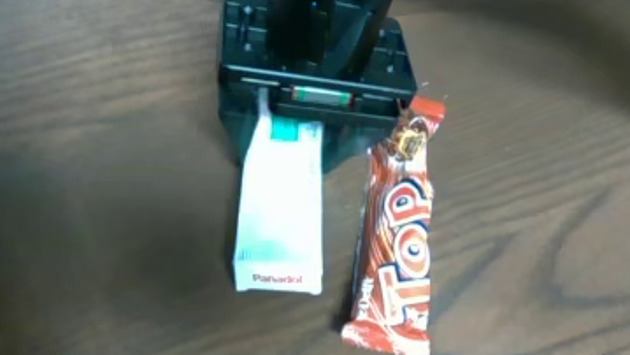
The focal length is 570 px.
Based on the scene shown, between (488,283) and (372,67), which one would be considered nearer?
(372,67)

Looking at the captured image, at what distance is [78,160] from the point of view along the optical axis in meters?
0.375

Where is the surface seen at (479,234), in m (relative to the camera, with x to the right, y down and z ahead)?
(0.108, 0.037, 0.368)

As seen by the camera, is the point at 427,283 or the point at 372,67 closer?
the point at 372,67

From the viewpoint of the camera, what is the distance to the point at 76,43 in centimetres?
41.8

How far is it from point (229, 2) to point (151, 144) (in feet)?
0.398

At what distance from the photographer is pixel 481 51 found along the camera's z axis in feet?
1.439

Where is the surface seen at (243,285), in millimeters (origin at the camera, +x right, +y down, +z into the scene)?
(-42, 64, 337)

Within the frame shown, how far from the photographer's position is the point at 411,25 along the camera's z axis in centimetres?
44.6

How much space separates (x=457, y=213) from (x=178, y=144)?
19.1cm

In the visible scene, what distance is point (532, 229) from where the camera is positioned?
14.66 inches

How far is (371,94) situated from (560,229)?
0.175 metres

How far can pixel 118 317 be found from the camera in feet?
1.083

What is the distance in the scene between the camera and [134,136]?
386 mm

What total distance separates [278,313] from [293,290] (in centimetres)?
1.7

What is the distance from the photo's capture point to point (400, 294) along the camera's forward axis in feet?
1.100

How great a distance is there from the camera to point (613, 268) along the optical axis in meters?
0.364

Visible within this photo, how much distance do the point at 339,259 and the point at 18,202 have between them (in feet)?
0.662

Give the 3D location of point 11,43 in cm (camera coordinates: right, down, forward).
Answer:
(-21.6, -9.5, 41.6)

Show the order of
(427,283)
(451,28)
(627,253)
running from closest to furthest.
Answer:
1. (427,283)
2. (627,253)
3. (451,28)

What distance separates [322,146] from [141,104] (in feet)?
0.437

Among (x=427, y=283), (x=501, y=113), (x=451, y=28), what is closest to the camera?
(x=427, y=283)

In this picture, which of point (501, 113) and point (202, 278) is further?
point (501, 113)
